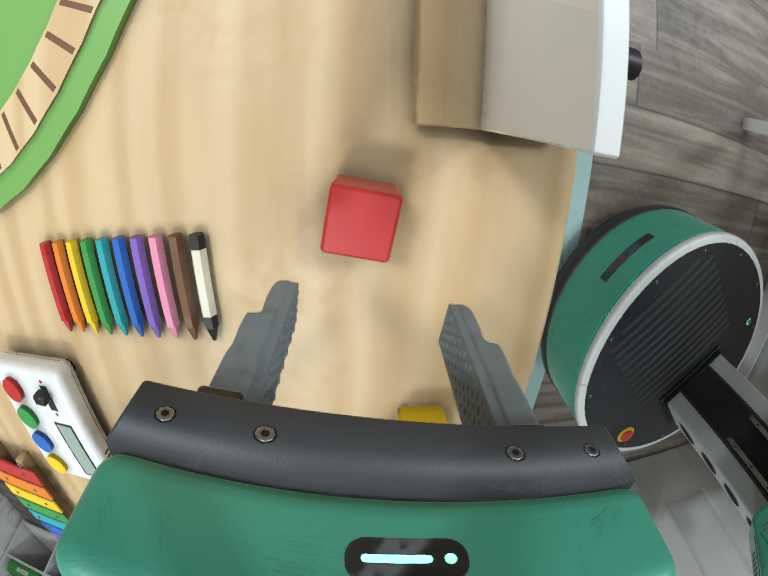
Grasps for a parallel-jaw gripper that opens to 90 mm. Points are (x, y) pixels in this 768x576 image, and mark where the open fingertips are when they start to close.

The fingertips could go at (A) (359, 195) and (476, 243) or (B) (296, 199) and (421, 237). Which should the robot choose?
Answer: B

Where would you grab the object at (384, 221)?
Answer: [[311, 203], [410, 220]]

